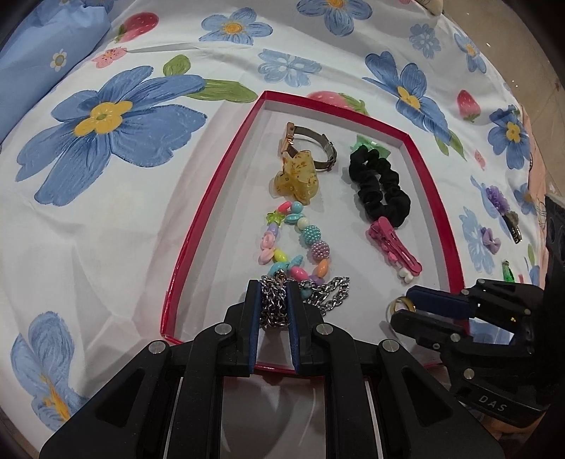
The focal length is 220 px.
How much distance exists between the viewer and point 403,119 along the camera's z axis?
316 mm

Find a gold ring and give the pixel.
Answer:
[397,305]

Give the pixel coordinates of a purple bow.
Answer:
(491, 240)

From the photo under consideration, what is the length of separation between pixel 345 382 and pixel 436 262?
0.581 feet

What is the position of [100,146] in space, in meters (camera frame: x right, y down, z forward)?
(-0.182, -0.091, 0.163)

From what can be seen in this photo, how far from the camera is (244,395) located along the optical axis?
92 mm

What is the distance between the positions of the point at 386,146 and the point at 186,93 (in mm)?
279

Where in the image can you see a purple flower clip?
[501, 205]

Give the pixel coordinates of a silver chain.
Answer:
(328,293)

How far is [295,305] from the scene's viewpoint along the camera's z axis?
0.314ft

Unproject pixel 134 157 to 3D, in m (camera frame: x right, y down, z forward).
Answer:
(-0.127, -0.069, 0.164)

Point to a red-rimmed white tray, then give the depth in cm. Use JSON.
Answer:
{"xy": [208, 198], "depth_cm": 13.7}

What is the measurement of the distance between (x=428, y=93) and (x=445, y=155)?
0.265 meters

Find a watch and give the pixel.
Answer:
(311,148)

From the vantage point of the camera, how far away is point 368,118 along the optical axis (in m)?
0.246

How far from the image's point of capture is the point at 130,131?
7.07 inches

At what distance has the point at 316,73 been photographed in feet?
1.011

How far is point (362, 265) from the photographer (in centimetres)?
15.4

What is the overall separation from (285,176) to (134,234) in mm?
123

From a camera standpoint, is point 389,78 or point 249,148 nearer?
point 249,148

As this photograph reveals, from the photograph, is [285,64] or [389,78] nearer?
[285,64]

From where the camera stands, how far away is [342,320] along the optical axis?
0.129 m

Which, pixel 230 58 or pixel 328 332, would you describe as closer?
pixel 328 332
